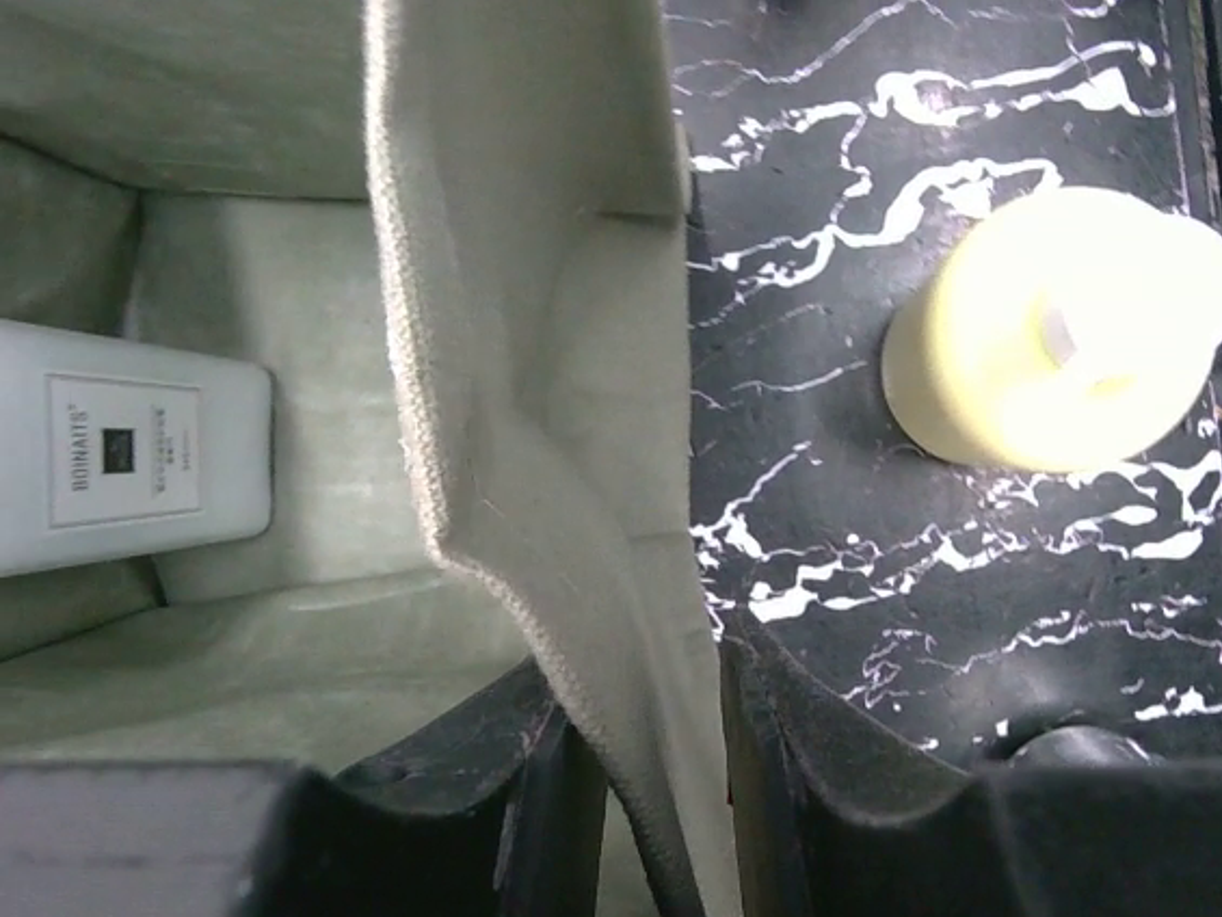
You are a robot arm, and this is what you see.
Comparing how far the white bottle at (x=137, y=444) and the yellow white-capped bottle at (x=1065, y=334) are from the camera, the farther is the white bottle.
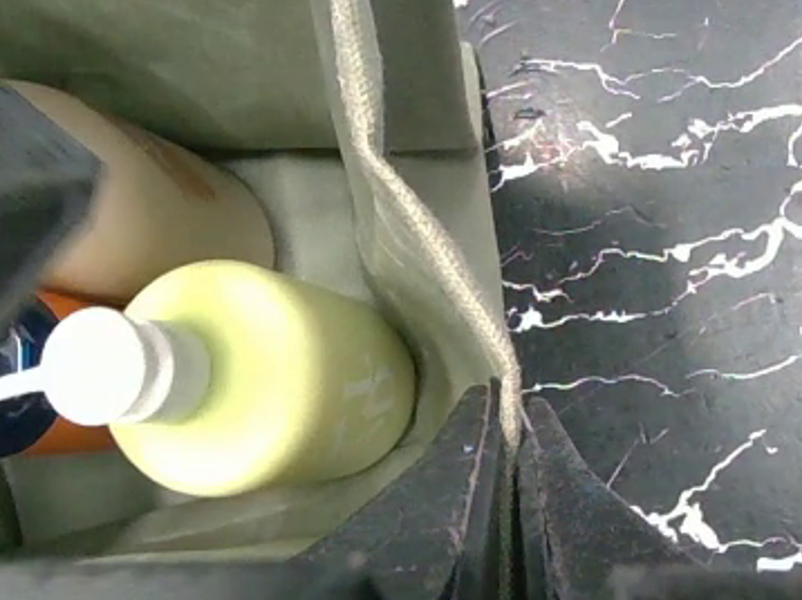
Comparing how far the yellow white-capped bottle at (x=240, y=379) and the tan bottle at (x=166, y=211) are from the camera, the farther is the tan bottle.
